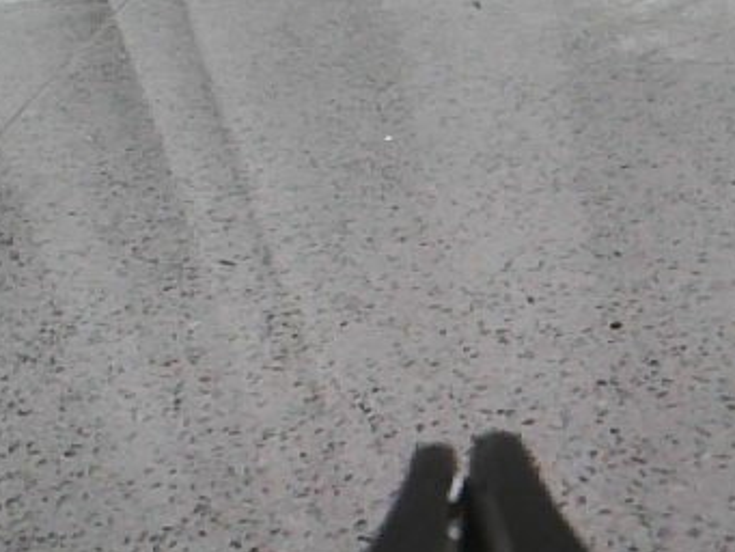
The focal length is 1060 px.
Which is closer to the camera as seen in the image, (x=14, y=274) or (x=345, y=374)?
(x=345, y=374)

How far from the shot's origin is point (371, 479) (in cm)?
23.7

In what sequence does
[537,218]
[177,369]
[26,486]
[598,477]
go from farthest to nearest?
[537,218] → [177,369] → [26,486] → [598,477]

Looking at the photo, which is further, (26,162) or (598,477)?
(26,162)

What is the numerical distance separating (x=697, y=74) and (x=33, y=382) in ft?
0.888

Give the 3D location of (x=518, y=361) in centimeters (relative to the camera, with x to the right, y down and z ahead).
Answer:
(3.8, 2.1, 26.5)

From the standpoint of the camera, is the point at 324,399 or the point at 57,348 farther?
the point at 57,348

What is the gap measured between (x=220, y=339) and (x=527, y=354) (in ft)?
0.281

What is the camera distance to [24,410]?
0.282m

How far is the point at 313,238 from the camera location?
34.1 cm

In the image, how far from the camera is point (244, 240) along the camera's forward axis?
0.346 metres

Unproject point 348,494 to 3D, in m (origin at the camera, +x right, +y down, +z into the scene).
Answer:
(-0.004, 0.047, 0.234)

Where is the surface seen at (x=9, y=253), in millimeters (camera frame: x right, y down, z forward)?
(-117, -8, 365)

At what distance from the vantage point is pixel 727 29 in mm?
452

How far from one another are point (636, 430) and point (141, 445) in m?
0.117

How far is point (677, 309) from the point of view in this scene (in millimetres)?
273

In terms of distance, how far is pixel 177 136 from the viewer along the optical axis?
0.436 meters

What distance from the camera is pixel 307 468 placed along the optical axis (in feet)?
0.799

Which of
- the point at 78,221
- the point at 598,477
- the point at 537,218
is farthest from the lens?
the point at 78,221

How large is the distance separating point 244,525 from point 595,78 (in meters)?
0.263

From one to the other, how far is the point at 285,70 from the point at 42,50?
0.503 feet

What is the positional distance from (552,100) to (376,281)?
142mm

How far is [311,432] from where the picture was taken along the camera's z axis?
255 mm
